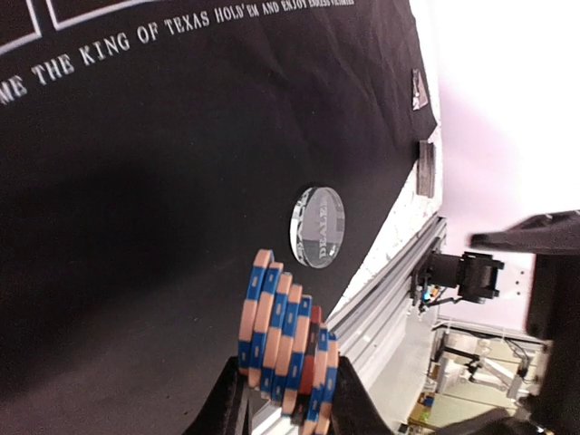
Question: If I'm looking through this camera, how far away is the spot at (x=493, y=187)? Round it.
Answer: 0.60 metres

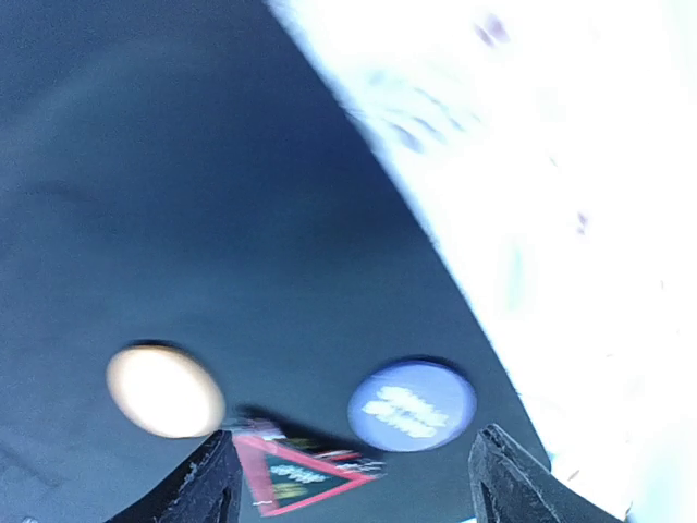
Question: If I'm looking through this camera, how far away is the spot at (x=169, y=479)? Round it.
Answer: 0.06 metres

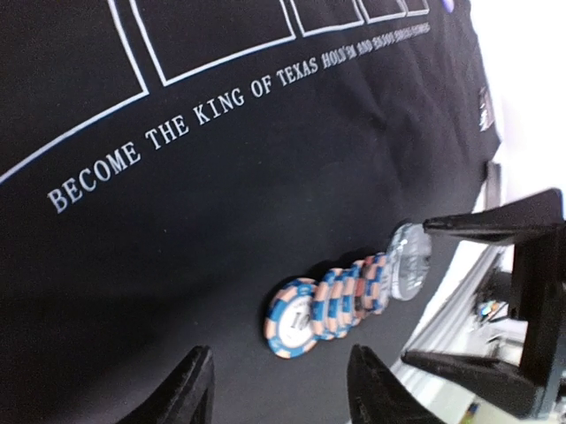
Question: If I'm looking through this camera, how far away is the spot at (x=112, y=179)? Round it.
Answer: 0.09 metres

